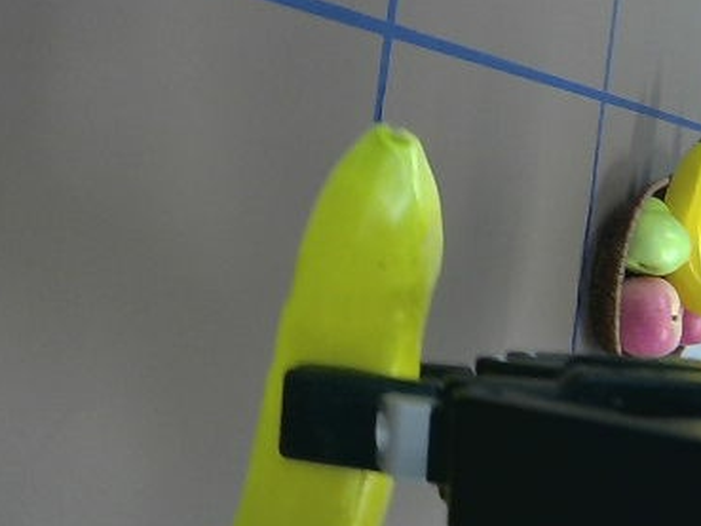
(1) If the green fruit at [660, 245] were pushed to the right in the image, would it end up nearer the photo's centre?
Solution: No.
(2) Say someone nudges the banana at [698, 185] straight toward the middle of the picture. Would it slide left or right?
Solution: Left.
